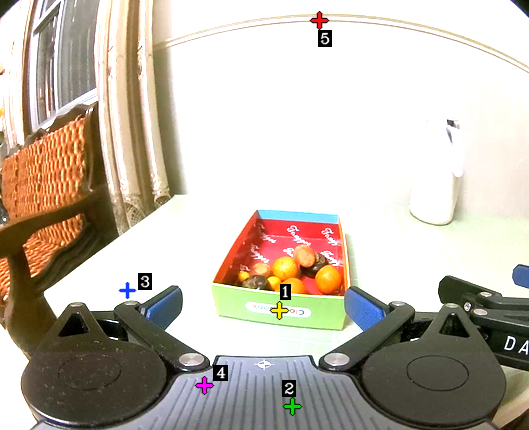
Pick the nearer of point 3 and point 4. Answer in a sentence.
Point 4 is closer.
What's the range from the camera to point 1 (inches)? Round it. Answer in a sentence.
Point 1 sits about 11 in away.
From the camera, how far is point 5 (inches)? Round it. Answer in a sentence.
It's roughly 19 in from the lens.
